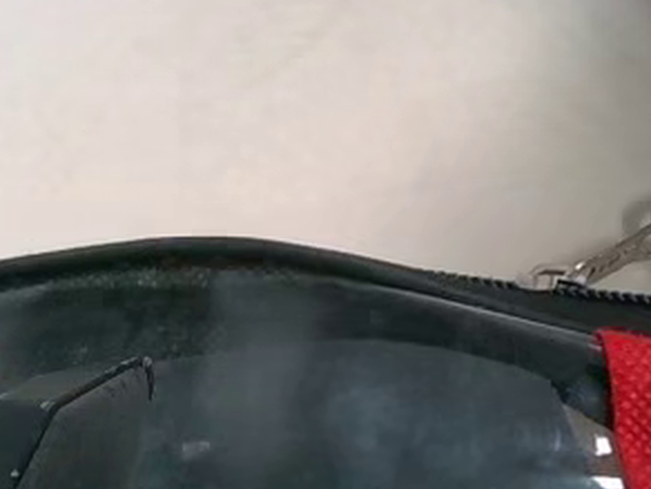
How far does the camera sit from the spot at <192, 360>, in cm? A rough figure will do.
12 cm.
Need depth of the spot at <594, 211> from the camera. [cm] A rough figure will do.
14 cm.
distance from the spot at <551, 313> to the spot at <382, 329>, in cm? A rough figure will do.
2 cm.
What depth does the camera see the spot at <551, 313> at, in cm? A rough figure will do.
11 cm.
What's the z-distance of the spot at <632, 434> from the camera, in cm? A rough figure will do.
10 cm.
